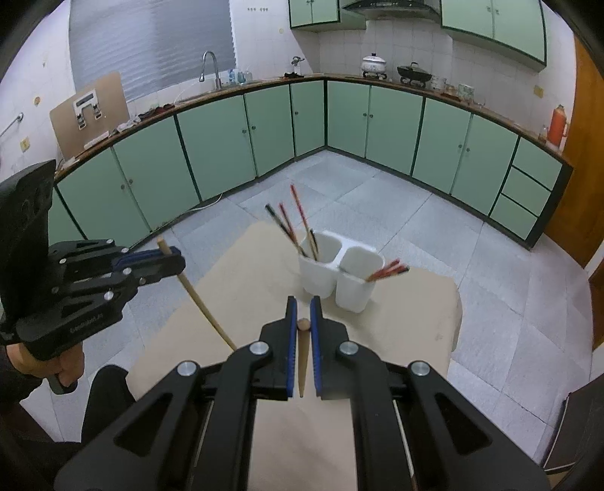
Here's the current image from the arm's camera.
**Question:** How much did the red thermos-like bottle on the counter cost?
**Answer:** I can't tell from the photo.

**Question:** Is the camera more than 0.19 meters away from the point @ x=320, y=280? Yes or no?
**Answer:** Yes.

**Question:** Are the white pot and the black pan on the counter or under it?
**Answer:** On

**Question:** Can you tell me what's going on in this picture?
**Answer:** Black grippers hold sticks over a beige-covered table with a white holder on it, in a kitchen with pale green cabinets.

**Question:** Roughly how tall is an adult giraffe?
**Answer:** About 4.5 to 5.5 metres

